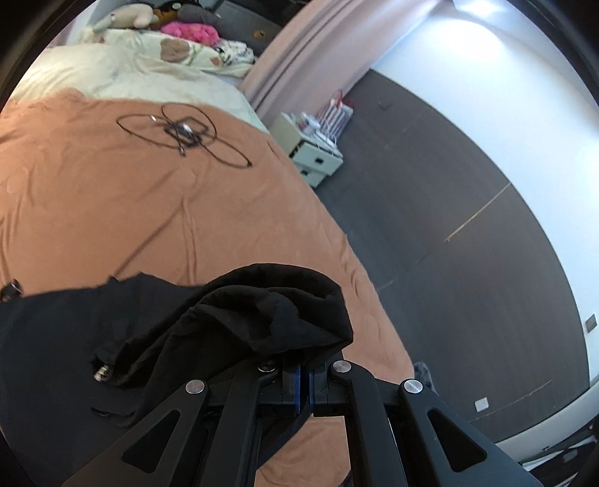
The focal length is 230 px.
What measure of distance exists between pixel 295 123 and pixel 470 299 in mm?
1390

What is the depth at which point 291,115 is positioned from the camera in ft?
4.107

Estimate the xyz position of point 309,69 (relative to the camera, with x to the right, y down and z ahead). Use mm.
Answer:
(52, -1098, 1011)

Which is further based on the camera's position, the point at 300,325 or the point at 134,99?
the point at 134,99

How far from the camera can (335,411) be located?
66 millimetres

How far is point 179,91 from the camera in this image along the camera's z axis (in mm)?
588

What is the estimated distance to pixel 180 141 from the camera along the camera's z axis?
0.438 metres

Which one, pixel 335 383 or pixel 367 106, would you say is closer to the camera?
pixel 335 383

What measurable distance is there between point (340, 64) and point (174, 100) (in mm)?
1066

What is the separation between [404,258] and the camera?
1.191 metres

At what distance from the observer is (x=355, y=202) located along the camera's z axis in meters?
1.380

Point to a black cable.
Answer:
(184, 132)

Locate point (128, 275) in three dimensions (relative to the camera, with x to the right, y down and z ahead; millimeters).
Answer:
(-246, 25, 261)

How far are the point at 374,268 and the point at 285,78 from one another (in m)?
1.242

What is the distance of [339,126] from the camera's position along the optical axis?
4.353ft

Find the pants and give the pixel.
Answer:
(270, 311)

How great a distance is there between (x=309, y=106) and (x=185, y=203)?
49.29 inches

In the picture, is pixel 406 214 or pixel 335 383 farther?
pixel 406 214

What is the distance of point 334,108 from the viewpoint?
4.054ft
